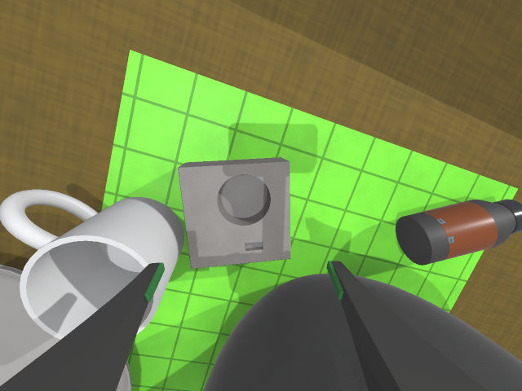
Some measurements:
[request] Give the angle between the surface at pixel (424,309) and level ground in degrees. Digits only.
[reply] 83
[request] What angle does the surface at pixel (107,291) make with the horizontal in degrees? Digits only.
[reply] 90
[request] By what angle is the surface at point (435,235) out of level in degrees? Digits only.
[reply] 32
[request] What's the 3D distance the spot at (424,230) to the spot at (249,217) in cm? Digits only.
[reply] 14
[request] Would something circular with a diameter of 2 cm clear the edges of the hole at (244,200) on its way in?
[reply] yes
